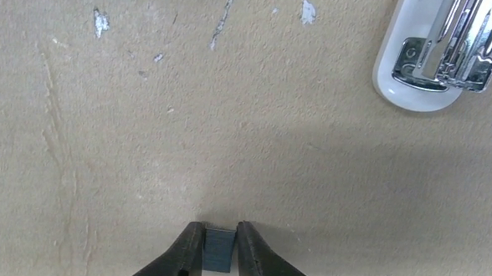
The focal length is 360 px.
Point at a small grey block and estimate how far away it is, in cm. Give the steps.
Pixel: (219, 252)
Endpoints: (214, 271), (221, 228)
Size in pixels = √((221 - 214)² + (271 - 228)²) = 44 px
Physical size ≈ 1.9 cm
Distance from the camera = focal length × physical size / size in pixels = 360 × 1.9 / 44 = 15.5 cm
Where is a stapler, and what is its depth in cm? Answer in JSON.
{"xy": [448, 44], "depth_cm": 9.5}
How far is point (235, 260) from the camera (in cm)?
15.8
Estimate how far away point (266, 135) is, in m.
0.14
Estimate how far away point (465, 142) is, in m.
0.13
